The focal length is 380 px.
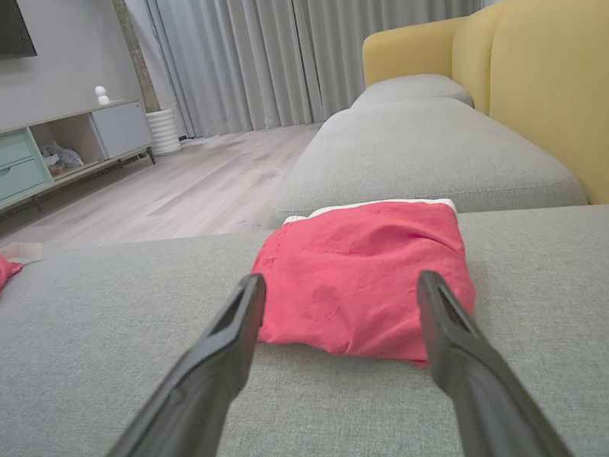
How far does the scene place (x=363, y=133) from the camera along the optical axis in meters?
0.97

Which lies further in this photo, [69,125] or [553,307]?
[69,125]

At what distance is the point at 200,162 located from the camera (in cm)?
295.7

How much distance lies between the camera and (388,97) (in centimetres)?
188.7

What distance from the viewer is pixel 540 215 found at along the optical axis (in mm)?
389

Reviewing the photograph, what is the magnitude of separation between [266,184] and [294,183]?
4.513 feet

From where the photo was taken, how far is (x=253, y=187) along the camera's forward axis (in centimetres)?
207.7

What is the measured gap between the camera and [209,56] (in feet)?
12.64

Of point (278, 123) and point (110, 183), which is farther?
point (278, 123)

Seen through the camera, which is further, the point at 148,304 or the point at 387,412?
the point at 148,304

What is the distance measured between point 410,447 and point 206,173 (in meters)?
2.55

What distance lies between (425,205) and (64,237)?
79.54 inches

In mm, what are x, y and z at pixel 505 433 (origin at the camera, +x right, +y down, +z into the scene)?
(34, 34, 58)

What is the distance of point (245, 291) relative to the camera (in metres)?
0.10

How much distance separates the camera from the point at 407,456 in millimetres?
175

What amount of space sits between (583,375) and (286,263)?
20.5cm

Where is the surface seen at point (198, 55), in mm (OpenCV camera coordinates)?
(-1034, -1688, 3884)
